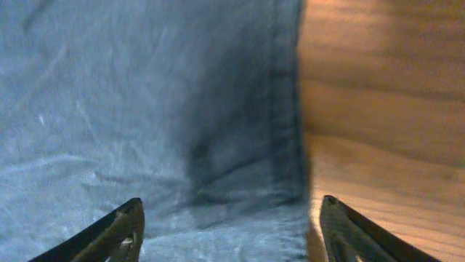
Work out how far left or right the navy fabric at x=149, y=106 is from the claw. left by 4.9 cm
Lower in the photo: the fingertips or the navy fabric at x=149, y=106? the fingertips
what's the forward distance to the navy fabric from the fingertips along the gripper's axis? ~6.2 cm
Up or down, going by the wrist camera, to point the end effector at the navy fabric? up
